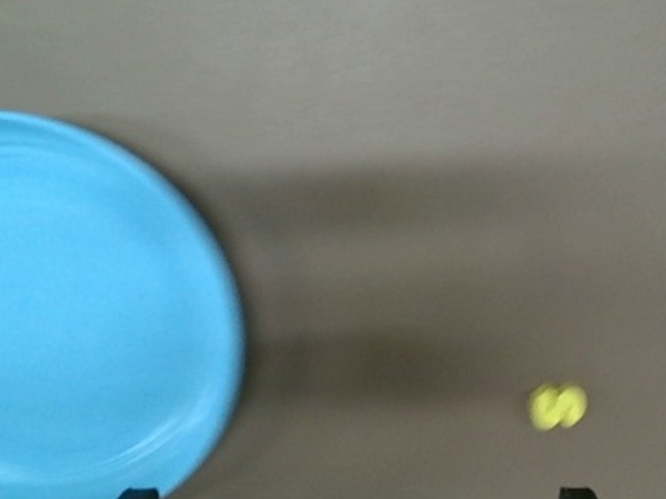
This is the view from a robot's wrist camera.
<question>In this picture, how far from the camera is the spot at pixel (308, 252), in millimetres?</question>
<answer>324 mm</answer>
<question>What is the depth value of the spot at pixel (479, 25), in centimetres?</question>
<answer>30.0 cm</answer>
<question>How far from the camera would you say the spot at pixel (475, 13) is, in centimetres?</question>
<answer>29.8 cm</answer>
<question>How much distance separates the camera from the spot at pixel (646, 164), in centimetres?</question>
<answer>31.1 cm</answer>
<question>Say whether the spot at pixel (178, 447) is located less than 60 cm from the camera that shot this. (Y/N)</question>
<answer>Y</answer>
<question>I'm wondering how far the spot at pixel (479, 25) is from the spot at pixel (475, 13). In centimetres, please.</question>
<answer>0.6 cm</answer>
